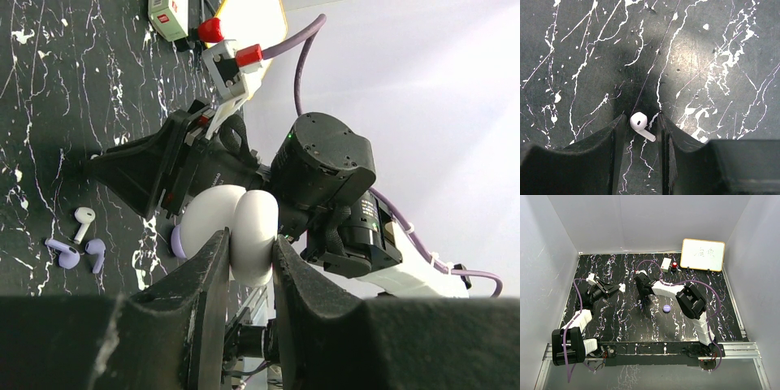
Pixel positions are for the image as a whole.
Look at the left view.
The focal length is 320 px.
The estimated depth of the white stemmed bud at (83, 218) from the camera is 0.29 m.
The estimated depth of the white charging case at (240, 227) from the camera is 0.14 m.
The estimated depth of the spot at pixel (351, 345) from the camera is 0.04 m.
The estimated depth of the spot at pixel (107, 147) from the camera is 0.33 m.
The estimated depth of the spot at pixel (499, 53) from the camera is 0.73 m.
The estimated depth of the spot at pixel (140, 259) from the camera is 0.38 m.
